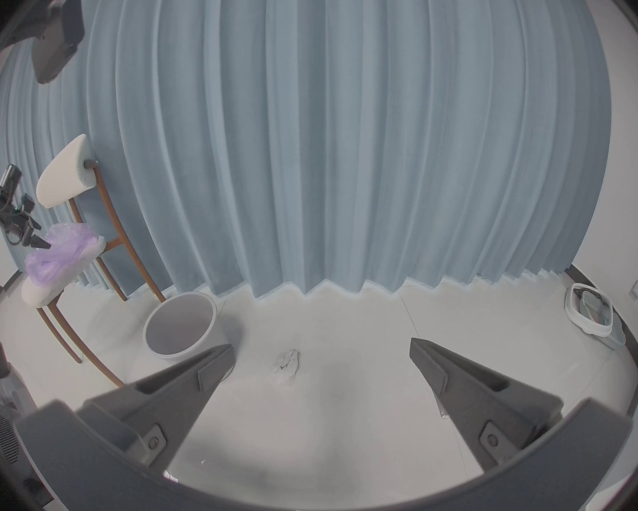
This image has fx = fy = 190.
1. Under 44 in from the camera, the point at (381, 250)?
Yes.
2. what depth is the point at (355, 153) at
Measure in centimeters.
49.9 cm.
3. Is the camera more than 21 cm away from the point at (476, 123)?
Yes.
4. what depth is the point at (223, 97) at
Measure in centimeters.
38.0 cm.
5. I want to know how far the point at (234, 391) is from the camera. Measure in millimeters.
494 mm.
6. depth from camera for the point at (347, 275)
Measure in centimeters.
76.0 cm.
